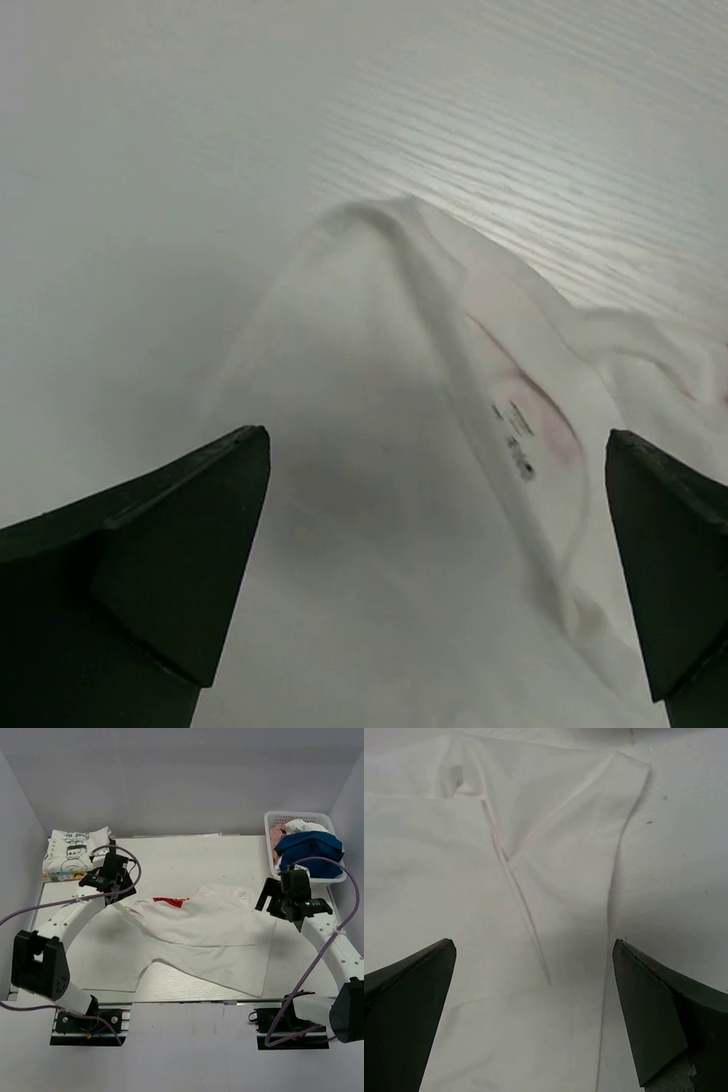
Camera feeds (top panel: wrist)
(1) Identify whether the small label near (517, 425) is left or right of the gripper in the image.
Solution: Right
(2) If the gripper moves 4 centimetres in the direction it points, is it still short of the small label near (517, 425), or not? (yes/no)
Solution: Yes
